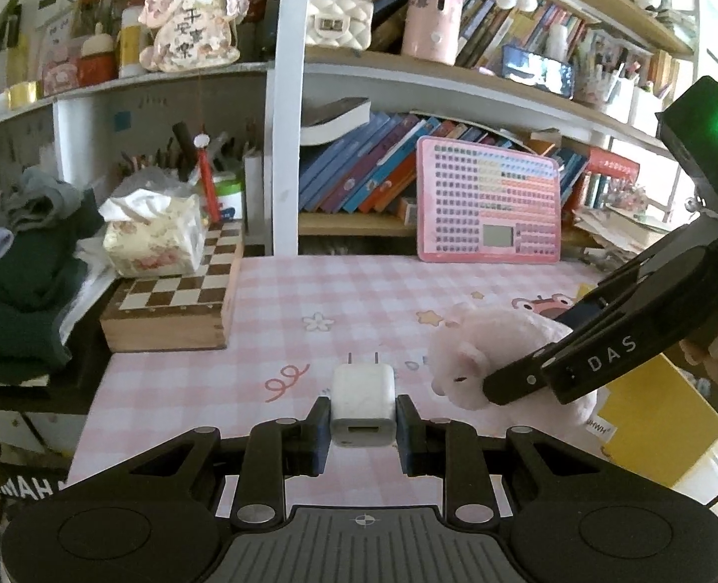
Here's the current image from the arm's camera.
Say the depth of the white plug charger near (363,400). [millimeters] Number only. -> 136
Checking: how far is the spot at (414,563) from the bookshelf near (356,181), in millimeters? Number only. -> 643
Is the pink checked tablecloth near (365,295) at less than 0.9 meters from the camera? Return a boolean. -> true
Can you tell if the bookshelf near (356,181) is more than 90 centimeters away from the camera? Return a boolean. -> false
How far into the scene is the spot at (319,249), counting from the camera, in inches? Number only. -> 25.2
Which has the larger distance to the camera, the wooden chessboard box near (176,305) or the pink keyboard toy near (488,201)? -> pink keyboard toy
